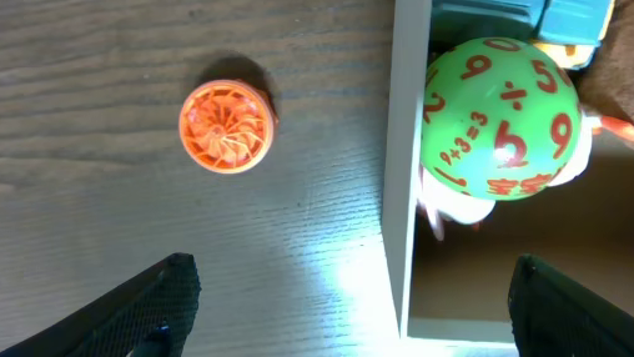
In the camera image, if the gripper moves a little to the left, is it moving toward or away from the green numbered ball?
Away from.

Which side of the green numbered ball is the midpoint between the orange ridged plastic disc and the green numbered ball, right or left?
Left.

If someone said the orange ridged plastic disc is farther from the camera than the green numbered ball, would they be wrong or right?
Right.

